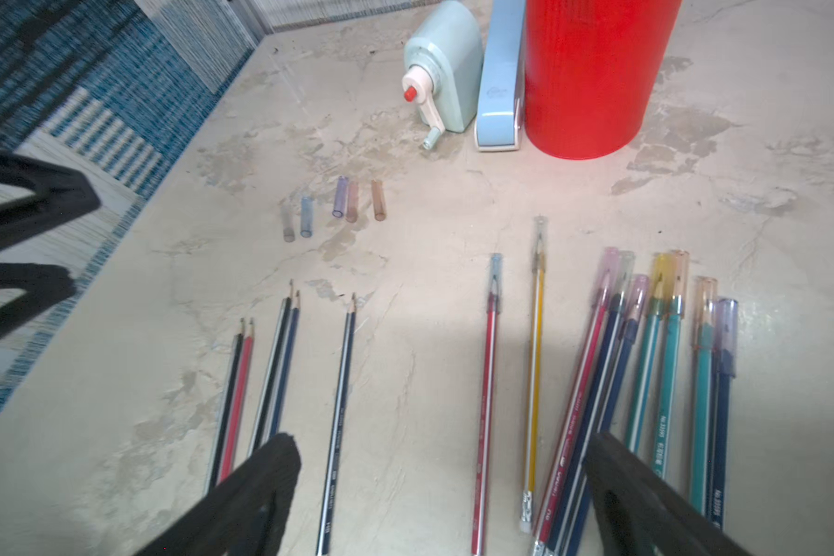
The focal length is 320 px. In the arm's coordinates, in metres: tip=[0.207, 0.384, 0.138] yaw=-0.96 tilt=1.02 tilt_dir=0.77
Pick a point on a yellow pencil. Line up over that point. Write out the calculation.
Yellow pencil: pixel (542, 220)
Where the gripper would land: (490, 469)
Error right in the image ~ 0.055 m
Error up in the image ~ 0.170 m
Image right, in the arm's axes = (cos(yaw), sin(yaw)) = (cos(-0.96), sin(-0.96)) = (0.574, -0.819)
Image up, in the arm's axes = (-sin(yaw), cos(yaw)) = (0.819, 0.574)
Move = error right * image right + error up * image up = 0.055 * (0.574, -0.819) + 0.170 * (0.819, 0.574) = (0.171, 0.053) m
Target = tip + move = (0.207, 0.384) + (0.171, 0.053) = (0.378, 0.437) m
Distance to move = sqrt(0.171**2 + 0.053**2) = 0.179 m
Lined up to begin with (within 0.02 m)? 0.179 >= 0.02, so no
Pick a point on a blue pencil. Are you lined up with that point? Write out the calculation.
Blue pencil: pixel (725, 333)
Where the gripper would land: (490, 469)
Error right in the image ~ 0.150 m
Error up in the image ~ 0.070 m
Image right, in the arm's axes = (cos(yaw), sin(yaw)) = (cos(-0.96), sin(-0.96)) = (0.574, -0.819)
Image up, in the arm's axes = (-sin(yaw), cos(yaw)) = (0.819, 0.574)
Move = error right * image right + error up * image up = 0.150 * (0.574, -0.819) + 0.070 * (0.819, 0.574) = (0.143, -0.083) m
Target = tip + move = (0.207, 0.384) + (0.143, -0.083) = (0.350, 0.301) m
Distance to move = sqrt(0.143**2 + (-0.083)**2) = 0.165 m
Lined up (within 0.02 m)? 0.165 >= 0.02, so no
